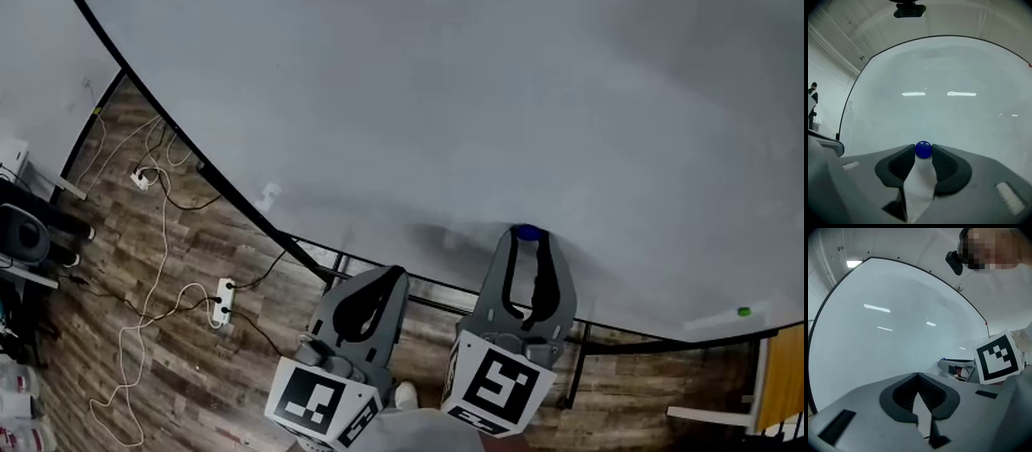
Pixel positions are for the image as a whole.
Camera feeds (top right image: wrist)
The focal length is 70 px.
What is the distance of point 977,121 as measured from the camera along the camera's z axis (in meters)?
0.089

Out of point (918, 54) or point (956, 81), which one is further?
point (918, 54)

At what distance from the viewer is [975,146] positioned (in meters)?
0.080

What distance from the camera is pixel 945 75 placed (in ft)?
0.424

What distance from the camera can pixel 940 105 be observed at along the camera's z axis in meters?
0.116

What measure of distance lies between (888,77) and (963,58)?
22.7 cm

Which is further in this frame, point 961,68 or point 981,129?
point 961,68

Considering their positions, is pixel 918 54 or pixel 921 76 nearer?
pixel 921 76

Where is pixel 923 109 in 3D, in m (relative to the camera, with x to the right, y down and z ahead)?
(0.006, -0.005, 0.123)

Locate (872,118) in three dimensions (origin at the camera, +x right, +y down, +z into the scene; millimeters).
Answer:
(-126, 17, 156)

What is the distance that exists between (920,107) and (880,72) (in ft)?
0.753

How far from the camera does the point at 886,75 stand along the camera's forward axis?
0.192 meters

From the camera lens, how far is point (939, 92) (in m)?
0.123

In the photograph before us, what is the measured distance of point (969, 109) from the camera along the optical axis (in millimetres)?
98

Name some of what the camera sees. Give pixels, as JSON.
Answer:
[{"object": "small round blue magnet", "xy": [923, 149]}]

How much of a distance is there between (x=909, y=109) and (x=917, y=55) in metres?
0.189

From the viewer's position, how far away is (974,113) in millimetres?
94

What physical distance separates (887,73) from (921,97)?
0.162 metres
